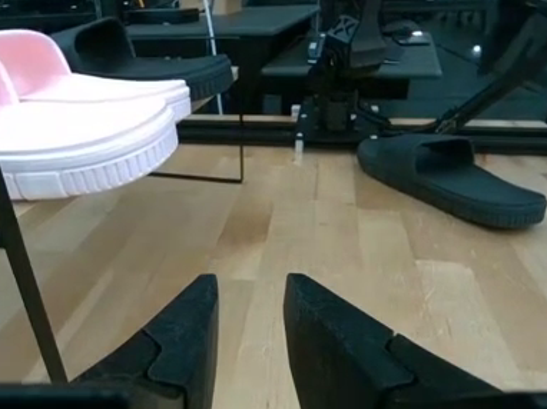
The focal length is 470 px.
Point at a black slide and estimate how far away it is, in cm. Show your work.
Location: (423, 163)
Edges: (375, 139), (542, 214)
Size in pixels = √((542 − 375)² + (214 − 139)²) = 183 px
Actual size ≈ 22.0 cm
Depth = focal length × actual size / size in pixels = 470 × 22.0 / 183 = 56.5 cm
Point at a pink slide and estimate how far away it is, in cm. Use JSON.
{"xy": [72, 148], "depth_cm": 21.7}
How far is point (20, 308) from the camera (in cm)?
39.7
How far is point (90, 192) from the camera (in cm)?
22.4
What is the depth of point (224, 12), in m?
1.262
